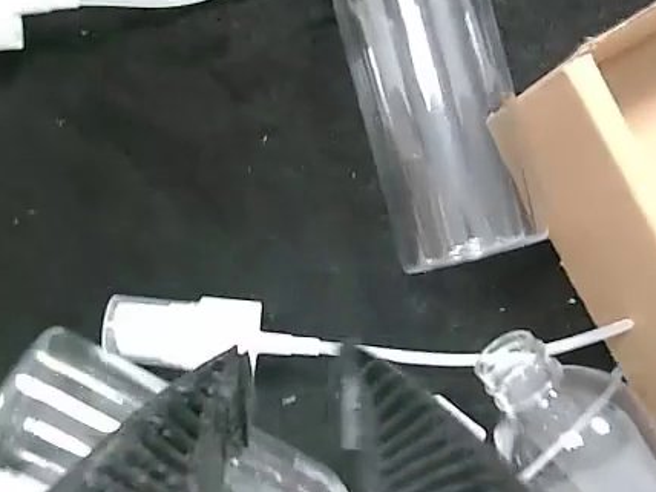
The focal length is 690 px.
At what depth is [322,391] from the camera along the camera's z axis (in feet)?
0.658

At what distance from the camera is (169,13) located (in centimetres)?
20.4

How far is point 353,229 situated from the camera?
206mm

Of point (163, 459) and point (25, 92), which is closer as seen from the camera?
point (163, 459)

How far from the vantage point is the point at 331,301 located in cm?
20.2

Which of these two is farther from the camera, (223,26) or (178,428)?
(223,26)

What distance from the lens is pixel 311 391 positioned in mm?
200

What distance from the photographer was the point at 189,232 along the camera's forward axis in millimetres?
201

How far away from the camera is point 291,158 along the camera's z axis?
20.6 centimetres

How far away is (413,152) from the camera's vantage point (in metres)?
0.203

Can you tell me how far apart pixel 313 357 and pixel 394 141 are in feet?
0.222

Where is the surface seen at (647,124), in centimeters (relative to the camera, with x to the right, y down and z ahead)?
(9.9, -3.7, 21.5)

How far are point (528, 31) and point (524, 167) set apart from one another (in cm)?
4.6

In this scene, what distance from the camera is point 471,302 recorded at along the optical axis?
0.205m

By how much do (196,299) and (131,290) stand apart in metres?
0.019

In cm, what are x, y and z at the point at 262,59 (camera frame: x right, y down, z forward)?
(-1.9, -5.4, 20.6)

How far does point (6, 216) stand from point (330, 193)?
0.090 m

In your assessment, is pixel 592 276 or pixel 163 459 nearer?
pixel 163 459

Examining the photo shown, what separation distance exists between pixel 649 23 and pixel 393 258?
96 mm

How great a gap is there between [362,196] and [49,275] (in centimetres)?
9.2

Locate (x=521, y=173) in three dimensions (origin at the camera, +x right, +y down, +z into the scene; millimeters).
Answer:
(56, -21, 201)
